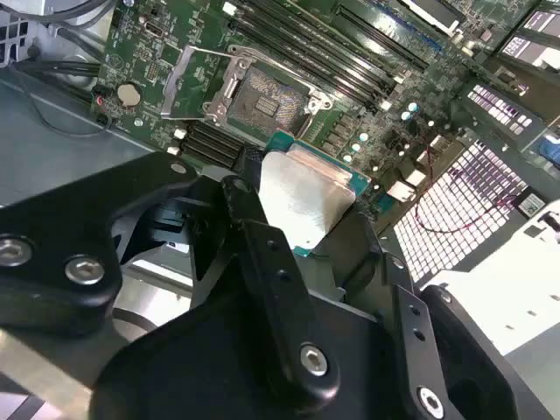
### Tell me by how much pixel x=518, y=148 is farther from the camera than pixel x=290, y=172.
My estimate is 8.9 cm.

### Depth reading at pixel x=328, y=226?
Depth: 15.4 cm.

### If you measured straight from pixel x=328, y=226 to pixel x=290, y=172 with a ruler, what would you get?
Roughly 3.2 cm.

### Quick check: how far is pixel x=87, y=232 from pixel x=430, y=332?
Around 8.3 cm.

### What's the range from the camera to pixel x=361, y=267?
Around 12.6 cm.

